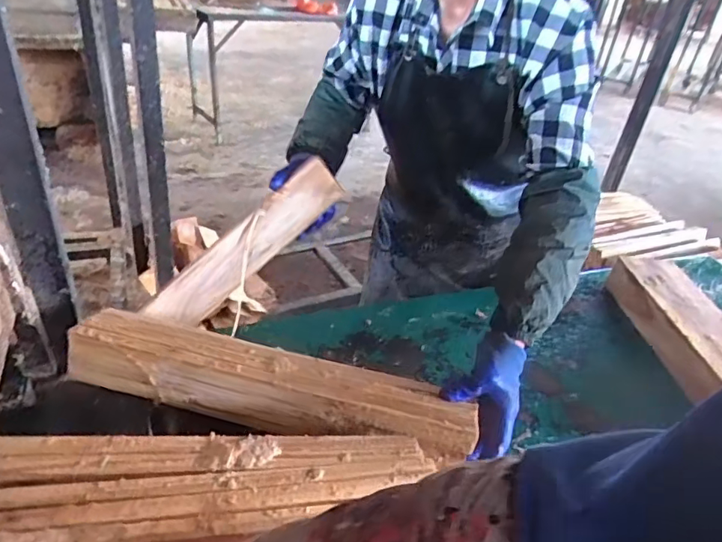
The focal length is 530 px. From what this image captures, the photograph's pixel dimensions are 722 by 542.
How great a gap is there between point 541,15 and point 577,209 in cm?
27.2

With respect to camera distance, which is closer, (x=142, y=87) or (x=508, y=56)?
(x=508, y=56)

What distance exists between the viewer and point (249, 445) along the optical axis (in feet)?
1.882

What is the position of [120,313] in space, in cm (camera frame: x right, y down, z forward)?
(-33.8, 5.9, 74.6)

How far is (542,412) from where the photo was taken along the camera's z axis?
2.554 ft

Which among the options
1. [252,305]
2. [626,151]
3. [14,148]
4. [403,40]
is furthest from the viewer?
[626,151]

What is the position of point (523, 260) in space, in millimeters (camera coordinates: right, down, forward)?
(220, -14, 721)

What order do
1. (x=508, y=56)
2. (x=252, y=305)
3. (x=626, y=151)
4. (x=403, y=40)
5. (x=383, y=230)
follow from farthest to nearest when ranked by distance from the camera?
(x=626, y=151)
(x=252, y=305)
(x=383, y=230)
(x=403, y=40)
(x=508, y=56)

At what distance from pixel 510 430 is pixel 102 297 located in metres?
2.073

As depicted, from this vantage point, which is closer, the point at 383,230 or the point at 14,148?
the point at 14,148

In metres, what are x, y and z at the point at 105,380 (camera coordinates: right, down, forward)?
(-0.338, 0.146, 0.705)

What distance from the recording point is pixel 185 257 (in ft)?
6.645

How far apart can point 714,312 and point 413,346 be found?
53.7 cm

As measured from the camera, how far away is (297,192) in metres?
0.835

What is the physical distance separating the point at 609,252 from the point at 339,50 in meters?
1.277

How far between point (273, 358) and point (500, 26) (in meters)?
0.567

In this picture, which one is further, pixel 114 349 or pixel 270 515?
pixel 114 349

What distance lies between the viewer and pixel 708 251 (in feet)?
5.980

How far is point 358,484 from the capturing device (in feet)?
1.817

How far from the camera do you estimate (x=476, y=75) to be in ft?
2.653

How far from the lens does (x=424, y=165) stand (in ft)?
3.275

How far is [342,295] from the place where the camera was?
206.0cm

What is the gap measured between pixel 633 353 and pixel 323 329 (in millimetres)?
520
